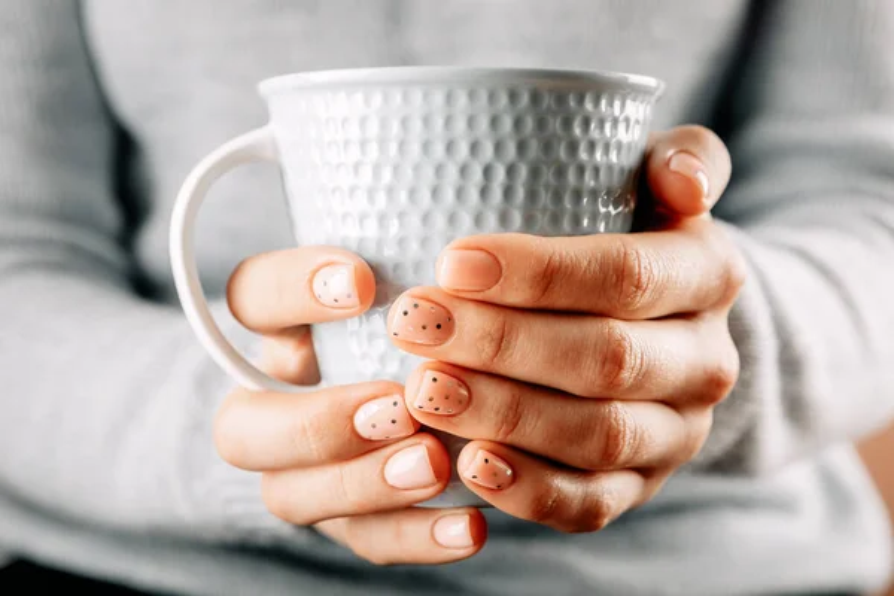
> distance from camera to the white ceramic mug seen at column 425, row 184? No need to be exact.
29 cm
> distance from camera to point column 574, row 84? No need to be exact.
28 cm
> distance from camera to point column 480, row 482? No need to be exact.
31 cm
